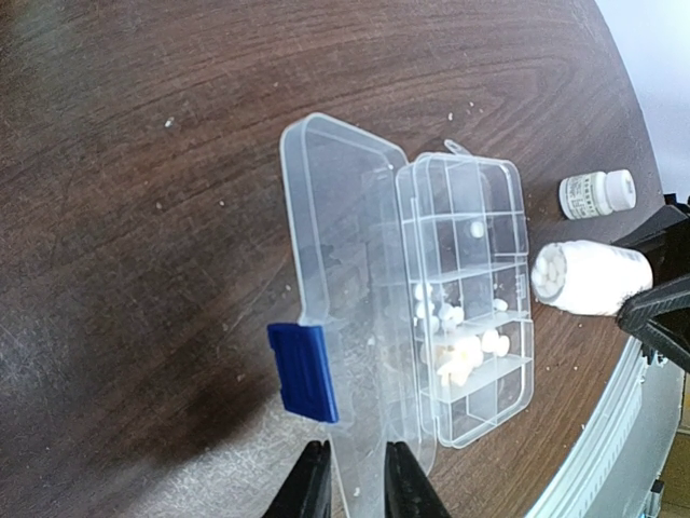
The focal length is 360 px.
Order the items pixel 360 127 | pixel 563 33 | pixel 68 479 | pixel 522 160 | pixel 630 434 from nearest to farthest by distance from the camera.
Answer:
1. pixel 68 479
2. pixel 360 127
3. pixel 522 160
4. pixel 563 33
5. pixel 630 434

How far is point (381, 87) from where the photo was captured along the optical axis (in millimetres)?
146

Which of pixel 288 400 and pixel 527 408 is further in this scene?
pixel 527 408

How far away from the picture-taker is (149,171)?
0.331 ft

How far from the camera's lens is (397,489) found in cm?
7.0

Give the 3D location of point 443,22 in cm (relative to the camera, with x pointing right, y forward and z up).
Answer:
(5.1, 17.0, 14.1)

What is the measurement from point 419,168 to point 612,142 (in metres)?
0.302

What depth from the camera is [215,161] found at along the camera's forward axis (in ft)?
0.368

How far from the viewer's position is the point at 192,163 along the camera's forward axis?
0.108m

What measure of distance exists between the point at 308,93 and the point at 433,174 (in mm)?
59

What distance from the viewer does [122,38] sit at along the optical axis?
0.302 feet

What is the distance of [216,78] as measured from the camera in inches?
4.37

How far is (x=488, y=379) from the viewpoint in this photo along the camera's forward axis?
0.156m

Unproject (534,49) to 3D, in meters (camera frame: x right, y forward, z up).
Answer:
(0.138, 0.220, 0.169)

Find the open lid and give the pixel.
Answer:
(339, 270)

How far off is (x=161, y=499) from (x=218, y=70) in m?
0.154

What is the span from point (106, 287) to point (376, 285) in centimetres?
9.3

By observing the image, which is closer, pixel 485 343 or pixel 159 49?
pixel 159 49

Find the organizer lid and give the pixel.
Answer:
(334, 217)
